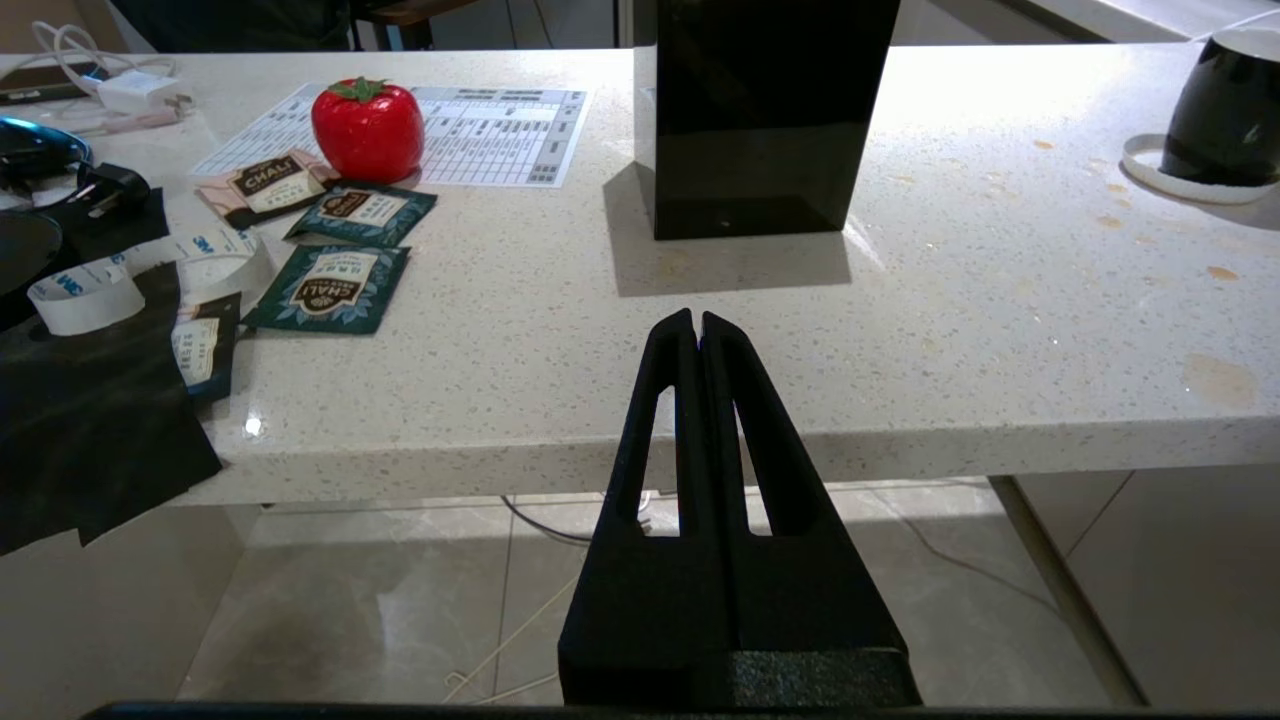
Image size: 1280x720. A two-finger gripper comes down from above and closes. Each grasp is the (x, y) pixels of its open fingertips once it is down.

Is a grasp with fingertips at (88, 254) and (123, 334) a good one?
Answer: Yes

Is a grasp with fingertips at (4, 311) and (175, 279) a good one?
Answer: Yes

